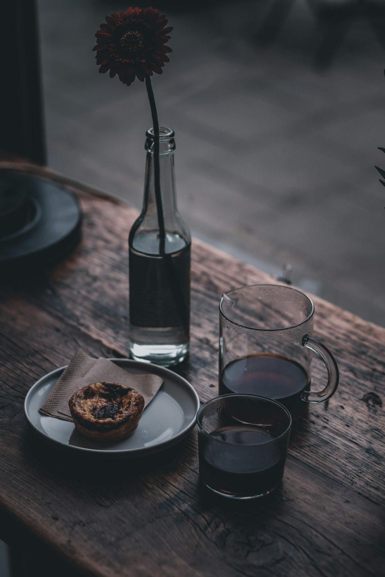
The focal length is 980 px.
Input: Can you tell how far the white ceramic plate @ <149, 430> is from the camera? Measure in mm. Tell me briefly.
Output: The white ceramic plate @ <149, 430> sits 900 mm from the camera.
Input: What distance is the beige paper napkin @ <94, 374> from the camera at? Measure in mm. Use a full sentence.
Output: The distance from the camera to the beige paper napkin @ <94, 374> is 955 mm.
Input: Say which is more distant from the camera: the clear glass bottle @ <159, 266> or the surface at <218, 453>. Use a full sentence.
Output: Between the clear glass bottle @ <159, 266> and the surface at <218, 453>, the one lying at greater depth is the clear glass bottle @ <159, 266>.
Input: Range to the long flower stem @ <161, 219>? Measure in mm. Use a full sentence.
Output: In this image, the depth of the long flower stem @ <161, 219> is roughly 934 mm.
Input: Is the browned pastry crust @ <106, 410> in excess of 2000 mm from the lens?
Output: no
